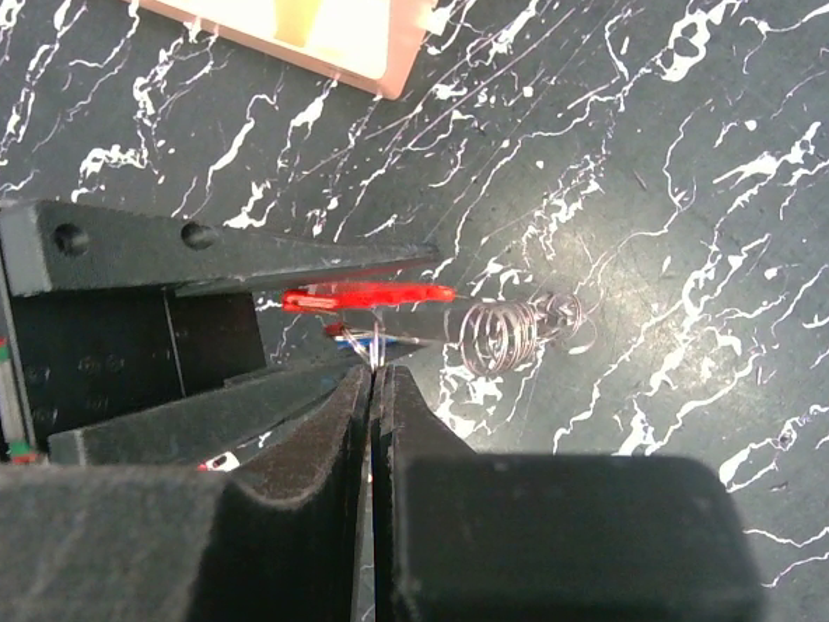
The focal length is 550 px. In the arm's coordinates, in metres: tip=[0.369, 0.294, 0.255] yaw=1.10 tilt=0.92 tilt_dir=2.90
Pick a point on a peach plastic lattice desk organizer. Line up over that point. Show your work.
Peach plastic lattice desk organizer: pixel (353, 27)
Going straight down, the gripper lands at: (484, 339)
Offset right in the picture ≈ -0.090 m
Offset up in the picture ≈ 0.219 m
Picture right, in the arm's axes = (cos(yaw), sin(yaw)) = (cos(1.10), sin(1.10)) = (0.454, 0.891)
Picture up, in the arm's axes = (-sin(yaw), cos(yaw)) = (-0.891, 0.454)
Move = offset right * picture right + offset up * picture up = -0.090 * (0.454, 0.891) + 0.219 * (-0.891, 0.454) = (-0.236, 0.019) m
New position = tip + move = (0.369, 0.294) + (-0.236, 0.019) = (0.133, 0.313) m
Length of the move = sqrt((-0.236)^2 + 0.019^2) = 0.237 m
Lined up to begin with (within 0.02 m)? 0.237 >= 0.02, so no
